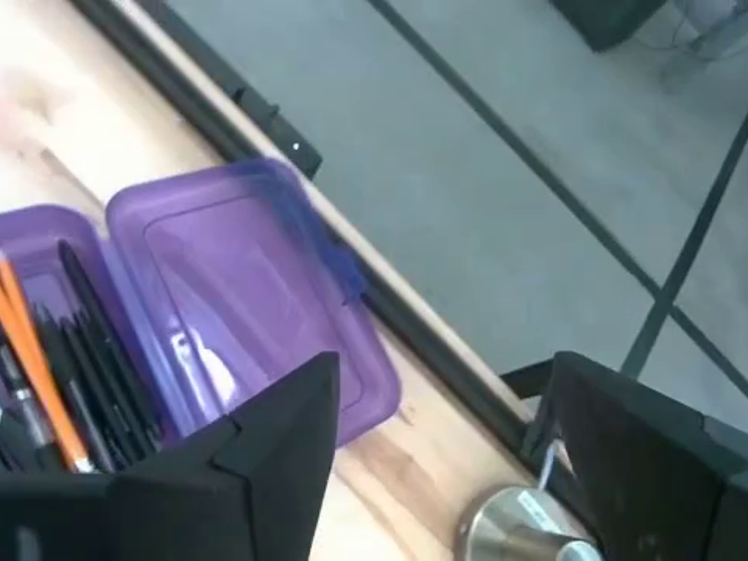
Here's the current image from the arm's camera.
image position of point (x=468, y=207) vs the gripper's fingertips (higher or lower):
higher
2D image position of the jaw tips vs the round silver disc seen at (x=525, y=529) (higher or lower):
higher
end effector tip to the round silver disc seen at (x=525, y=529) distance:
32.2 centimeters
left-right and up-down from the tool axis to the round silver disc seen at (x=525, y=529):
8.1 centimeters to the right / 24.6 centimeters down
